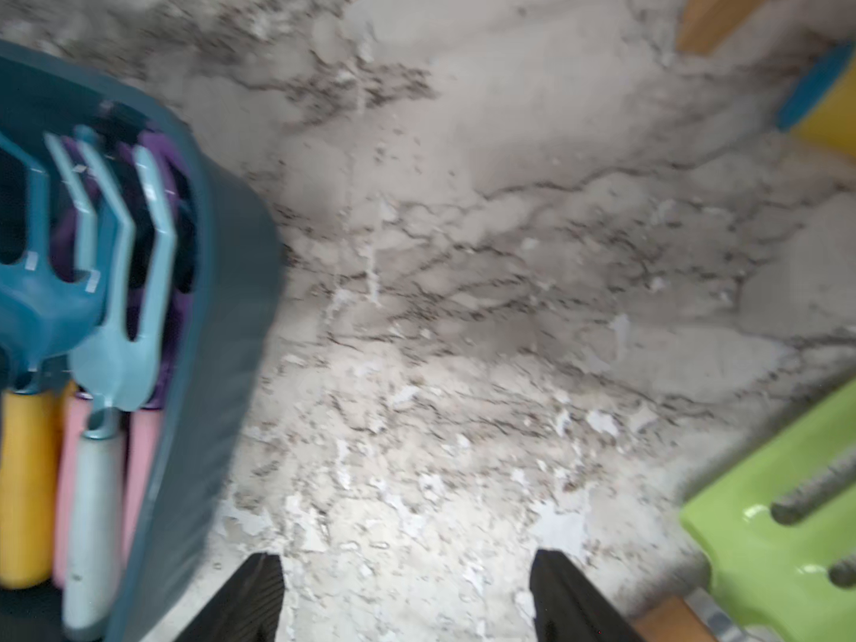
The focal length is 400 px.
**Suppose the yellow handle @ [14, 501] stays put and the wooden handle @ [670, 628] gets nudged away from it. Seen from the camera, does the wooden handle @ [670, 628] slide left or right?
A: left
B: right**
B

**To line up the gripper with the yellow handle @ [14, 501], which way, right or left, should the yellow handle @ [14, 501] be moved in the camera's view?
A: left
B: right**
B

